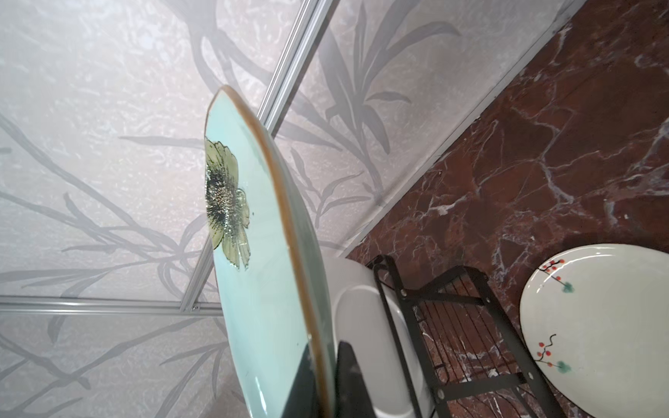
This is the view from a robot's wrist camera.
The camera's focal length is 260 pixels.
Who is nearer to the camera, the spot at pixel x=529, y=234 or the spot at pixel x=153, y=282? the spot at pixel x=529, y=234
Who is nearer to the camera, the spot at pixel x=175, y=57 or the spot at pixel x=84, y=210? the spot at pixel x=175, y=57
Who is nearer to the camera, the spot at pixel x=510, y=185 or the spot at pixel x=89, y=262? the spot at pixel x=510, y=185
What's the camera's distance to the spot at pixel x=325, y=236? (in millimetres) 776 mm
